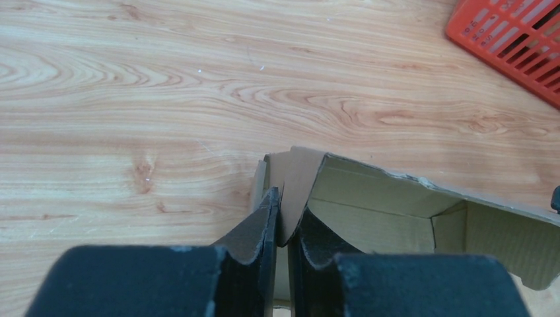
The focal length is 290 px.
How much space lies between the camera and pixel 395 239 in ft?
0.834

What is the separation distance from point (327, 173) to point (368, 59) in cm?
20.6

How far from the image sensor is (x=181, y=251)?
1.30 inches

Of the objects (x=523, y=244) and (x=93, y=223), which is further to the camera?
(x=93, y=223)

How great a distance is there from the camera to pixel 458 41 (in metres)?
0.395

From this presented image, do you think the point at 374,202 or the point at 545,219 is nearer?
the point at 545,219

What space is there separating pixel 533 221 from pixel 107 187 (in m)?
0.299

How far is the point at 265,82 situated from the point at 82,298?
0.283 m

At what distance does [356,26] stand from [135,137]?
0.981ft

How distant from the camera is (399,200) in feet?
0.803

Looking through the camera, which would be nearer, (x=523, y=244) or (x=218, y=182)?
(x=523, y=244)

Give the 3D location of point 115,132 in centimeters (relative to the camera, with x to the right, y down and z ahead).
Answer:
(-14.2, -2.4, 23.7)

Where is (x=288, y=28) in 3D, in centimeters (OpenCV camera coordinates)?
(0.4, -15.7, 33.6)

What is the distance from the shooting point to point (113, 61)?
0.263 m

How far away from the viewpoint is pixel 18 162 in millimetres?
210

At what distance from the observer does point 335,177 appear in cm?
21.5

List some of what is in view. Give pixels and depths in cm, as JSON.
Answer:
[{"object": "box", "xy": [377, 228], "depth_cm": 25.6}]

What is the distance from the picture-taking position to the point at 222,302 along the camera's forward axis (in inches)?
1.46
